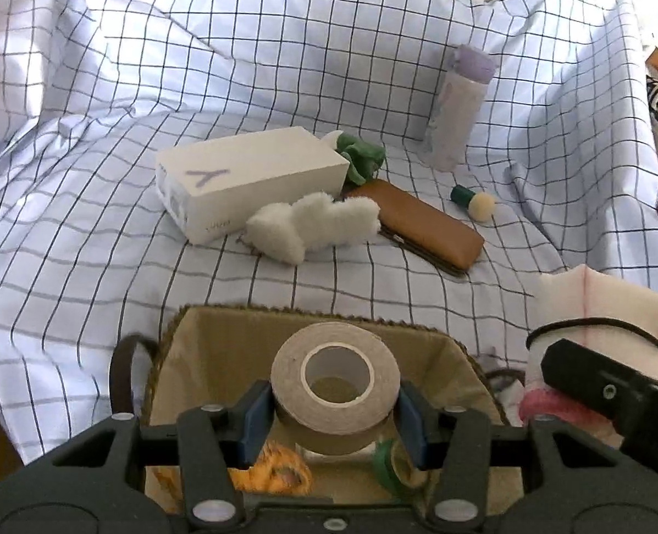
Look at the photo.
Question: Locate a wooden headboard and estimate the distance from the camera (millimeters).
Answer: Not in the image

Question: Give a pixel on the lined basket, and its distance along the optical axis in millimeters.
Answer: (222,343), 301 mm

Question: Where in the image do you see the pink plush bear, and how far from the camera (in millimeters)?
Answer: Not visible

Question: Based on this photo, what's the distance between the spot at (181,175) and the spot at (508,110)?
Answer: 499 mm

